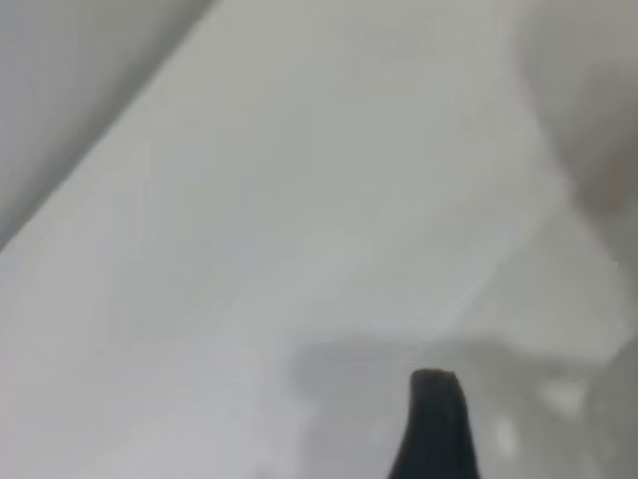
Pixel [490, 94] — depth (m)? No need to be exact. Format: JSON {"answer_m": 0.37}
Depth estimate for pixel [324, 292], please. I need it in m. No need to be exact. Format: JSON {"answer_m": 0.36}
I'd like the distance from the camera to pixel [578, 450]. I need it in m. No need to be exact. Format: JSON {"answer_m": 0.33}
Estimate how far pixel [324, 292] lies from pixel [178, 407] in the physical scene. I need it in m. No need to be exact. Format: JSON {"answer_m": 0.09}
pixel [137, 146] or pixel [553, 463] nearer to camera
Format: JSON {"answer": "pixel [553, 463]"}
Based on this photo, what's the distance between pixel [137, 146] and pixel [469, 78] (m)? No need to be exact. Format: JSON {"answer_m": 0.17}
What's the spatial distance between pixel [490, 94] and pixel [578, 450] (m)? No need to be exact. Format: JSON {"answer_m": 0.17}
Camera-to-pixel [469, 78] range (m)? No need to be exact. Format: JSON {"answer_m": 0.37}
